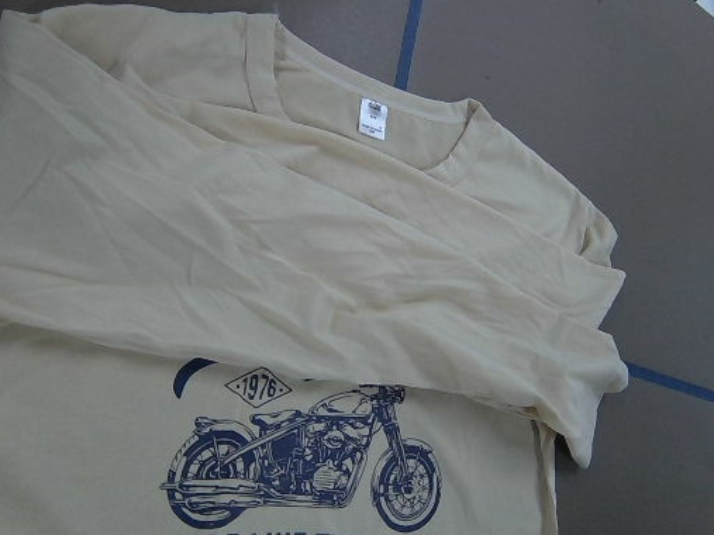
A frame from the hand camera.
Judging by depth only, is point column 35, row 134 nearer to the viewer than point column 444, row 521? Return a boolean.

True

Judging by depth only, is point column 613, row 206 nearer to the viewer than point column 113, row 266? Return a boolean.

False

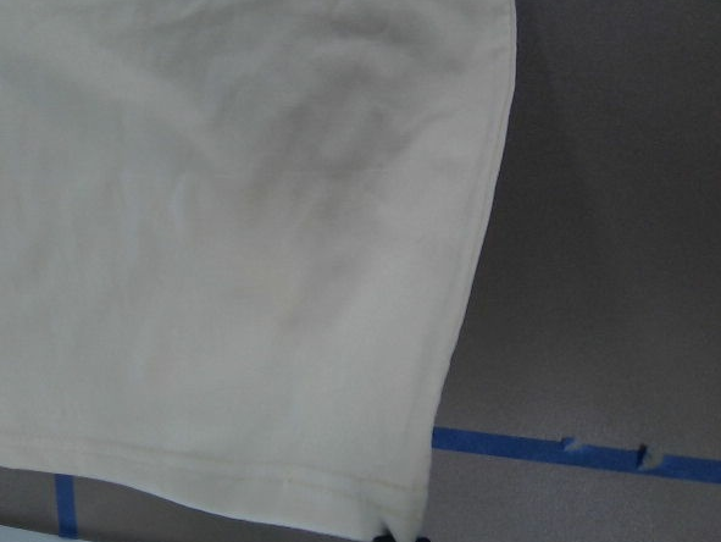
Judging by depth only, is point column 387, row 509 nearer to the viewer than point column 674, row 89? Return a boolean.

True

